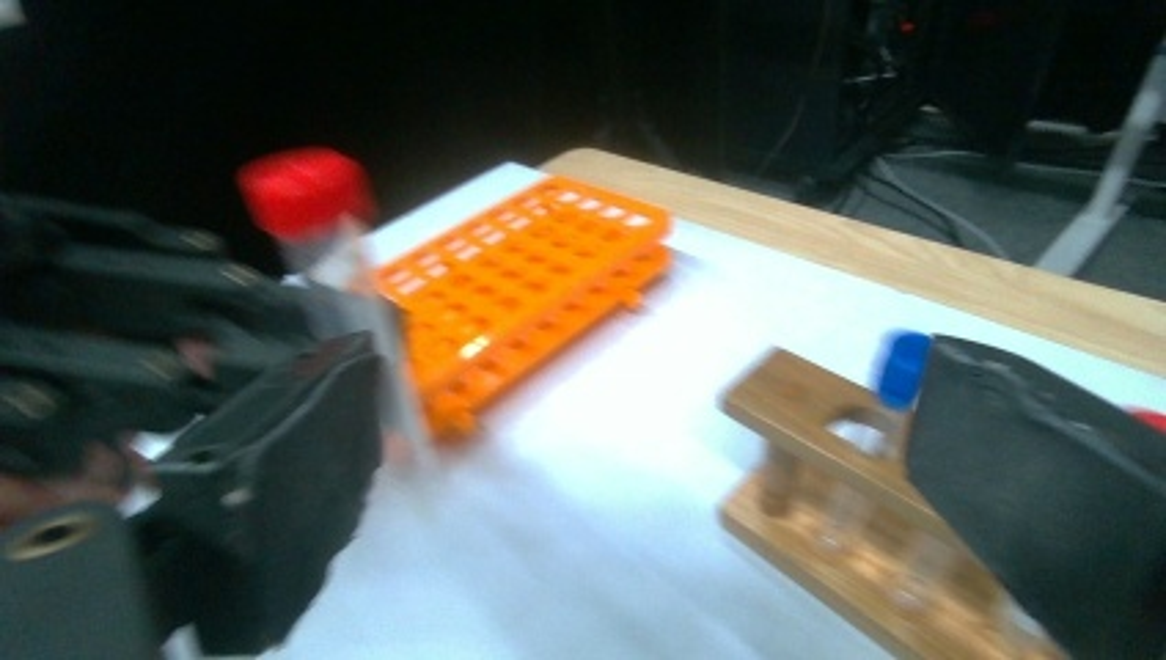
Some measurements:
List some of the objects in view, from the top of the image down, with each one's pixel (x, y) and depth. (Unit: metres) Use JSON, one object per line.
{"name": "orange test tube rack", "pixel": [496, 295], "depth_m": 0.348}
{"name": "blue-capped plastic tube", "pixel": [900, 375], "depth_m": 0.163}
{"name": "blue-capped plastic tube", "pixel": [897, 383], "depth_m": 0.165}
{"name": "wooden test tube rack", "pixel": [903, 578], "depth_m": 0.221}

